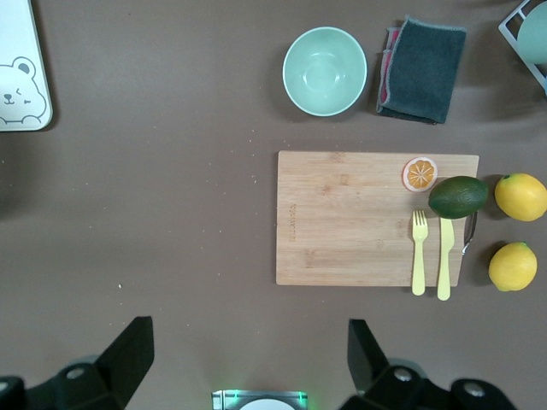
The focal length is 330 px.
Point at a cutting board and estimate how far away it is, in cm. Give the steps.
Position in the image: (346, 205)
Edges: (375, 285), (378, 153)
Apparent span = √((378 - 375)² + (285 - 153)²) = 132 px
True span ≈ 23.5 cm
Distance from the camera = focal length × true span / apparent span = 330 × 23.5 / 132 = 58.8 cm
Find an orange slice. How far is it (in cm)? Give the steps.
Position in the image: (420, 172)
Edges: (402, 174), (437, 174)
Apparent span = 437 - 402 = 35 px
True span ≈ 5.6 cm
Distance from the camera = focal length × true span / apparent span = 330 × 5.6 / 35 = 52.8 cm
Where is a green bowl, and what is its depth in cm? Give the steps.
Position in the image: (326, 60)
Edges: (294, 101), (356, 40)
Apparent span = √((356 - 294)² + (101 - 40)²) = 87 px
True span ≈ 11.8 cm
Distance from the camera = focal length × true span / apparent span = 330 × 11.8 / 87 = 44.8 cm
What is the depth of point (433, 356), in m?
0.64
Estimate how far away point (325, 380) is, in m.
0.66
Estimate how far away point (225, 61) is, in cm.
51.5
